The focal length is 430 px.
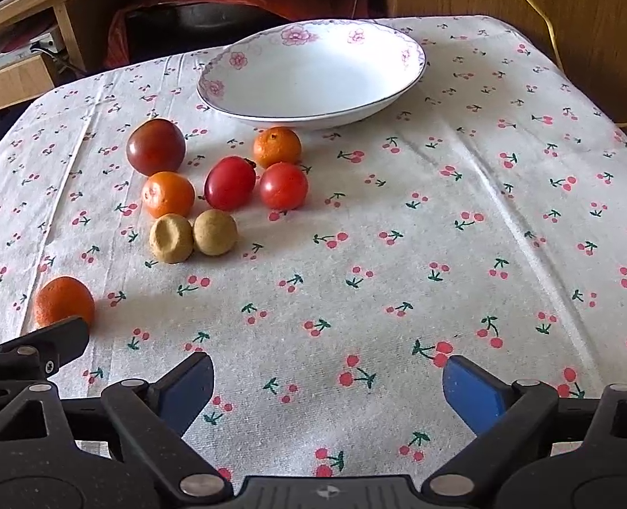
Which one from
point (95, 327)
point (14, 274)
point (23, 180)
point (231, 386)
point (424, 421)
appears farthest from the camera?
point (23, 180)

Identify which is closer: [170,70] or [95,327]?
[95,327]

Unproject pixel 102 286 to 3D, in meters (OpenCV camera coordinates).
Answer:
(-0.125, 0.019, 0.230)

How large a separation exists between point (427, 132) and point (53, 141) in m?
0.339

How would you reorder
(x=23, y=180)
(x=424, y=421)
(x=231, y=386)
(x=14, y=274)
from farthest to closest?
(x=23, y=180), (x=14, y=274), (x=231, y=386), (x=424, y=421)

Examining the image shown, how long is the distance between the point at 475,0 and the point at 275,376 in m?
0.449

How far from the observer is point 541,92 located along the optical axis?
1.009 feet

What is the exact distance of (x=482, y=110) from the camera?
0.985ft

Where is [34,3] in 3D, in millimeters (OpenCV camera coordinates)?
(-333, -295, 358)

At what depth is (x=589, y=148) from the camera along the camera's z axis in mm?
254

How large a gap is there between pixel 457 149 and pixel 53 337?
10.26 inches

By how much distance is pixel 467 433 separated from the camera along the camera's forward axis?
15.5 cm

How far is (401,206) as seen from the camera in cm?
24.6

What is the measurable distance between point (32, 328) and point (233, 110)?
21.7 cm

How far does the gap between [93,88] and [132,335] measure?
333 mm

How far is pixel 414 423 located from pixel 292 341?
6.8 centimetres

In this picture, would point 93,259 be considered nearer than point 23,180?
Yes

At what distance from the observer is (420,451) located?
15.4 cm

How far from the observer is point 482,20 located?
39.2cm

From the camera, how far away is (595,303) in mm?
182

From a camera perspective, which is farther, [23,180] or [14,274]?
[23,180]

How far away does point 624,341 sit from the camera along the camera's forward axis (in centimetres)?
16.4

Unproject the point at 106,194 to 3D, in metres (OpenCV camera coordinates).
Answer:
(-0.152, -0.044, 0.285)
